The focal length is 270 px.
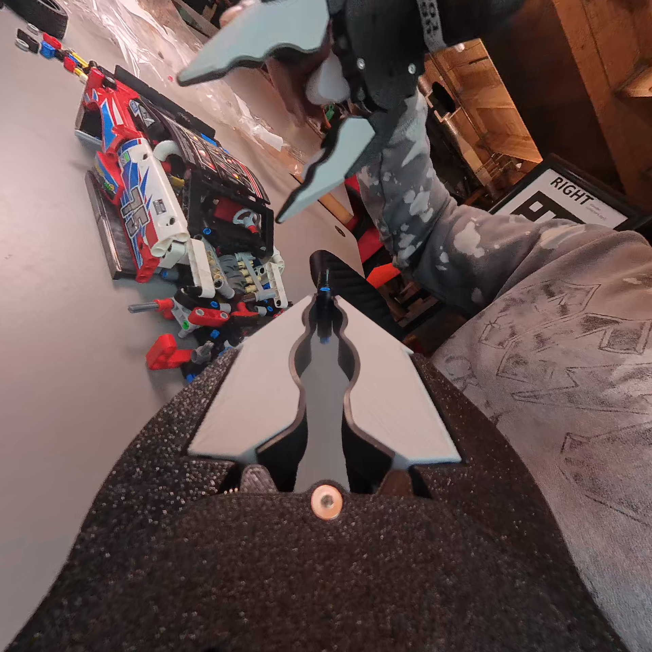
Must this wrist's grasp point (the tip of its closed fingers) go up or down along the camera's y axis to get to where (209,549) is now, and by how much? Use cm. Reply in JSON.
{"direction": "down", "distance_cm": 5.2}

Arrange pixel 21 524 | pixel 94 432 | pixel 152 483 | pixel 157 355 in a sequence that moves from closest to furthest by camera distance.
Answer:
pixel 152 483 < pixel 21 524 < pixel 94 432 < pixel 157 355

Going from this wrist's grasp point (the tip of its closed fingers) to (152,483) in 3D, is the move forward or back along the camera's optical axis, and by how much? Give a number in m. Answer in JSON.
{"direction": "back", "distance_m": 0.095}

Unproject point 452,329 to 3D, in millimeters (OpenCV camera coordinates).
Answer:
(315, 9, 680)

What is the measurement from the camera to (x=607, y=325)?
227mm

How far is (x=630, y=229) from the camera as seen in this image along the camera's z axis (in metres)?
0.532

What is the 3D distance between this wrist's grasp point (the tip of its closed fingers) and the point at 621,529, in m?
0.213

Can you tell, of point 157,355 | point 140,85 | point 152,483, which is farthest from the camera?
point 140,85

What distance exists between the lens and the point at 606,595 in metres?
0.153

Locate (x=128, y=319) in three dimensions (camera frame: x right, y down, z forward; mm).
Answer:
(-114, -4, 158)

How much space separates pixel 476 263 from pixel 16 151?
462mm

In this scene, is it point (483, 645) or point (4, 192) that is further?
point (4, 192)

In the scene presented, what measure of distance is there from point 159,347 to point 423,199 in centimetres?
37.4

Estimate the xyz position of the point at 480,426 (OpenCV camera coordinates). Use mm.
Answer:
(40, 26, 71)

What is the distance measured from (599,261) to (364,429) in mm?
357

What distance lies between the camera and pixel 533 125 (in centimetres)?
369.6

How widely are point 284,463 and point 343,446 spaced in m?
0.017

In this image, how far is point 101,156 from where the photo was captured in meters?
0.189

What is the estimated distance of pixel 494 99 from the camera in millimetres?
4655

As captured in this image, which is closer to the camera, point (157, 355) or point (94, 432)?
point (94, 432)

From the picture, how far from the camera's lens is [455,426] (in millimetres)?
70

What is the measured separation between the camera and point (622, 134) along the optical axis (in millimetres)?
3243

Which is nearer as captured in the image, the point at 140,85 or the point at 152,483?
the point at 152,483

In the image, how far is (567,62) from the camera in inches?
116.19

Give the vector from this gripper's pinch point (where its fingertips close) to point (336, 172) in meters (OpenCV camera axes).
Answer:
(0.008, -0.107, 0.064)

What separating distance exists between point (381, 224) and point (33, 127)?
0.370m

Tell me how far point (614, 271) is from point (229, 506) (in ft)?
1.248
